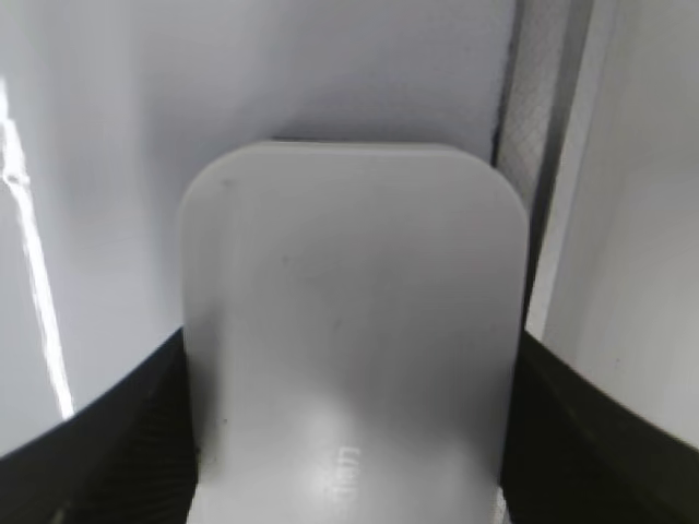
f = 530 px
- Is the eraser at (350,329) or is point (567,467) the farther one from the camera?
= eraser at (350,329)
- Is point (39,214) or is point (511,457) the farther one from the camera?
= point (39,214)
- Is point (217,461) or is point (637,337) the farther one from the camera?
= point (637,337)
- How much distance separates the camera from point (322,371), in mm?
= 105
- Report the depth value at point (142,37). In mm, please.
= 111
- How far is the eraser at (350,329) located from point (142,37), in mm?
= 73
